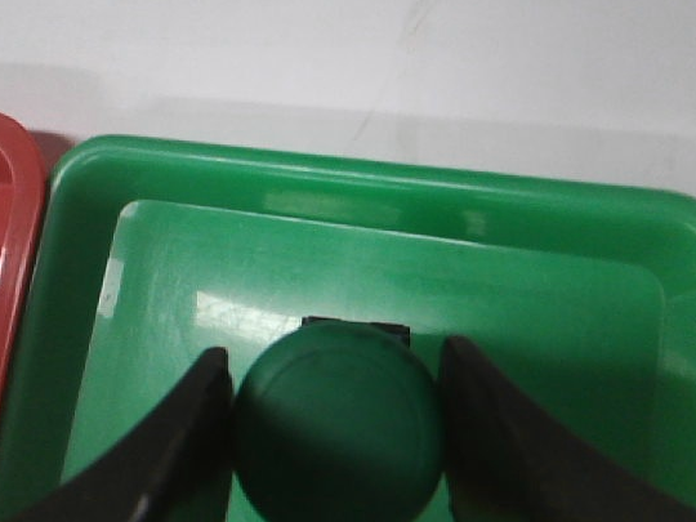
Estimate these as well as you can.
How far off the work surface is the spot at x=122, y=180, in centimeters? Its height is 1.7cm.
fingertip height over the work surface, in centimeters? I'd estimate 12.1cm.
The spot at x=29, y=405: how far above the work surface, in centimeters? It's 2.5cm up.
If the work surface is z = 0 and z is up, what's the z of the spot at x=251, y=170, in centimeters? Its height is 2.7cm.
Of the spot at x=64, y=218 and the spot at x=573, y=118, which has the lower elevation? The spot at x=573, y=118 is lower.
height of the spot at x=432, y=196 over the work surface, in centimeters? It's 2.5cm up.
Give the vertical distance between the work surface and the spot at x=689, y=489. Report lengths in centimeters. Its height is 1.7cm.
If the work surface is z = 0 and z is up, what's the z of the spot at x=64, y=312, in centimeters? It's 1.7cm up.
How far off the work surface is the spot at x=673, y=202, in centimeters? It's 2.6cm up.
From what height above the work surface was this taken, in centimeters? The camera is at 23.9cm.
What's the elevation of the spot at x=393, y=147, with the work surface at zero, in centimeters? It's 0.0cm up.
